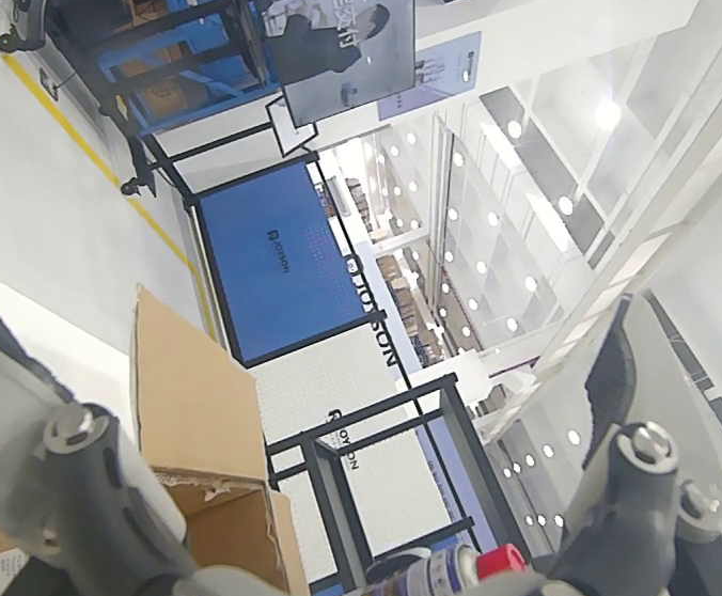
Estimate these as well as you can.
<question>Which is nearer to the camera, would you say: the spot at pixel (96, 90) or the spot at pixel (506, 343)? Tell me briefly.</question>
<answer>Looks like the spot at pixel (96, 90).</answer>
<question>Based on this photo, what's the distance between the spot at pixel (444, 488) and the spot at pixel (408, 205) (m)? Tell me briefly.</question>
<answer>~3.77 metres</answer>
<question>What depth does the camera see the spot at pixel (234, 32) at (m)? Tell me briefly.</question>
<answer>Maybe 2.58 metres.</answer>
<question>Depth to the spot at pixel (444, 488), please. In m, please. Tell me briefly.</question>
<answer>Close to 3.09 metres.</answer>
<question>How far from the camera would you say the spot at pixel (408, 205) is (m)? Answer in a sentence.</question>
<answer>That's 6.11 metres.</answer>
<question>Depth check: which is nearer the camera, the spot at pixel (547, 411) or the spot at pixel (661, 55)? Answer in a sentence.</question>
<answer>That's the spot at pixel (661, 55).</answer>
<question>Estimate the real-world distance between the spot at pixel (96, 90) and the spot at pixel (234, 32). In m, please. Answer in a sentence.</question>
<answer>That's roughly 0.78 metres.</answer>
